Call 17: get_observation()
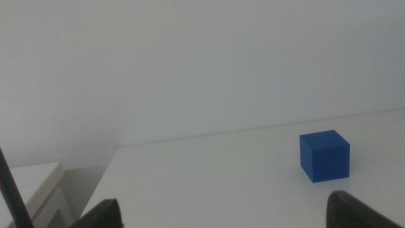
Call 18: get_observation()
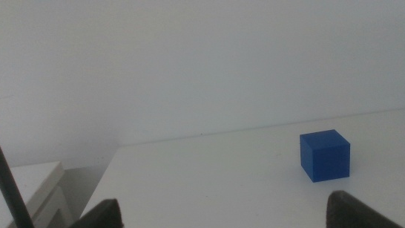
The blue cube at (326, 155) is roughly seven centimetres across.
